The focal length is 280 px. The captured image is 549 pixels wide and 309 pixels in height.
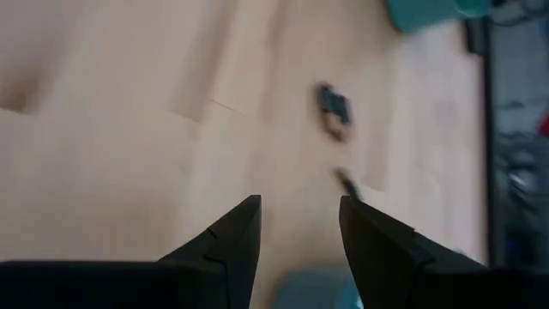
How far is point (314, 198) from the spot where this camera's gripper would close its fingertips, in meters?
0.160

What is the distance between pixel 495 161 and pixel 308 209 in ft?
1.539

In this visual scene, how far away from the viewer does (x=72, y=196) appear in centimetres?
15.8

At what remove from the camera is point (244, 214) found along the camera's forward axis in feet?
0.279

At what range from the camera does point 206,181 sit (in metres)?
0.206

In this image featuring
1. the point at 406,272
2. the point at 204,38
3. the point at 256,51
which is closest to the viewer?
the point at 406,272

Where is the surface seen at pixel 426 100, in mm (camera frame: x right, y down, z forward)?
(233, -86, 426)

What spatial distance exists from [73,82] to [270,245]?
0.179 meters

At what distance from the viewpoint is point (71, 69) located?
0.165 m

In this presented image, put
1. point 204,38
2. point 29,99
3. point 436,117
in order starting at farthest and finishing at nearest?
point 436,117 > point 204,38 > point 29,99

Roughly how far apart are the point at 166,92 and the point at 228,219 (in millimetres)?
147

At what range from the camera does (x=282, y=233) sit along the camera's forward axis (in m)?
0.239

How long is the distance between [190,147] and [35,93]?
0.092m

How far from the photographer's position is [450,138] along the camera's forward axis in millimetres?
462

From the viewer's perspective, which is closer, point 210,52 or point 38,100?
point 38,100

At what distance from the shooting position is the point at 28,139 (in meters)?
0.150

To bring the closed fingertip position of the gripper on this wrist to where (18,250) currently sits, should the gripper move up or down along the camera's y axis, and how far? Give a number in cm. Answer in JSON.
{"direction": "down", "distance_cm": 3.0}

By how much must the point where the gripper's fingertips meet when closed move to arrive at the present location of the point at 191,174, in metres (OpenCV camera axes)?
(-0.071, -0.005, 0.091)

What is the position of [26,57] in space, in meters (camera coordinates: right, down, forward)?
(-0.140, -0.055, 0.154)

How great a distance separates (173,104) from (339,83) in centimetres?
18.6

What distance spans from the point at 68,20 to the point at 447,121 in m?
0.507

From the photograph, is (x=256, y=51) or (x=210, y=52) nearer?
(x=210, y=52)

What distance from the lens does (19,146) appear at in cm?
14.7

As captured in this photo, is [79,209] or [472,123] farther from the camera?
[472,123]

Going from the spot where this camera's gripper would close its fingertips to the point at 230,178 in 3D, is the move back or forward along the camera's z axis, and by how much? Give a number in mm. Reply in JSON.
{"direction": "forward", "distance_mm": 108}

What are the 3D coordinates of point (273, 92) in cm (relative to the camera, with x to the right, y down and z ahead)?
(-0.3, -5.8, 25.3)

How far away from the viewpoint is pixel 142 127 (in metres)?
0.185
